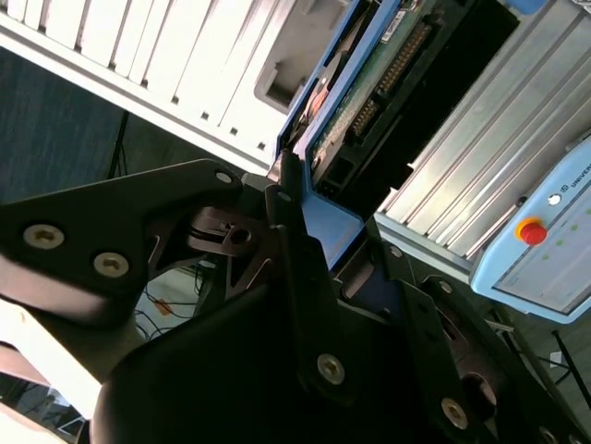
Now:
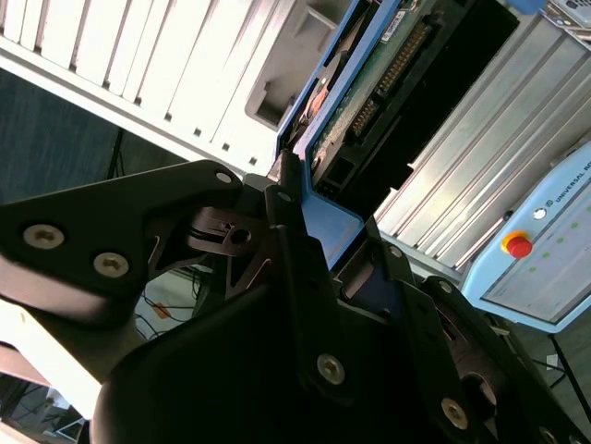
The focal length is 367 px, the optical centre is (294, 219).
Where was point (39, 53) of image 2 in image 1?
[43, 32]
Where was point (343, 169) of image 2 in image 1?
moved
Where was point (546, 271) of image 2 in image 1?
[559, 259]
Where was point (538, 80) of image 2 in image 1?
[555, 61]
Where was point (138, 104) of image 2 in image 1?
[144, 86]
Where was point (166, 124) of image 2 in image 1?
[173, 107]
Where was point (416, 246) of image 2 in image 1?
[426, 234]
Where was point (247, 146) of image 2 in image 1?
[255, 130]
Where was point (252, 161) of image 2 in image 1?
[260, 146]
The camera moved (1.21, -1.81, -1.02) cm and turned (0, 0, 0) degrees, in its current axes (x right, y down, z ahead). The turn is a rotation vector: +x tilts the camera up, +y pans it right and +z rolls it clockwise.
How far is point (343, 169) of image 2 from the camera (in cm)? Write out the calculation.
Same point in image 1: it moved, so can't triangulate
Depth by eye ≈ 13.4 cm
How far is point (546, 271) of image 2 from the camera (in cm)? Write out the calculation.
Same point in image 1: (559, 259)
Lens distortion: small
Corrected for the turn = (559, 259) rotated by (0, 0, 0) degrees = (559, 259)
Shift in x = 559 - 546 = 13 px
Pixels from centre = 559 - 294 = 265 px
Depth = (focal length * move right - pixels from centre * move ahead) / shift = (367 * 1.21 - 265 * (-1.02)) / 13 = (444.07 - (-270.3)) / 13 = 714.37 / 13 = 55.0 cm
